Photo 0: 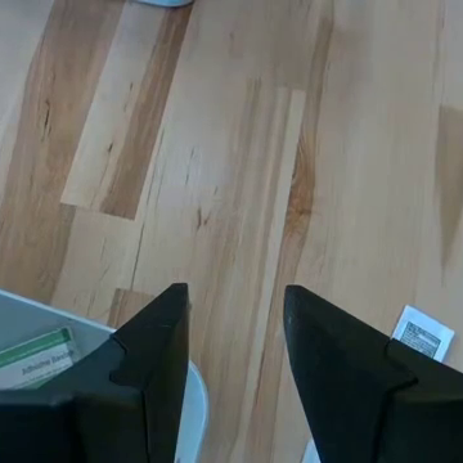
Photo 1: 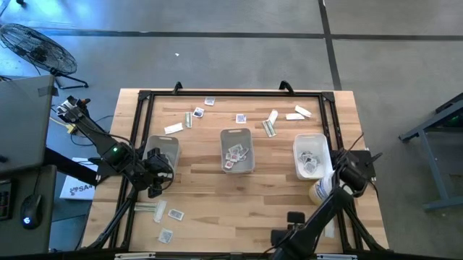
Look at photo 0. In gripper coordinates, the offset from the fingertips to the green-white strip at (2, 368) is 11.4 cm to the left, 8.1 cm down and 7.8 cm forward.
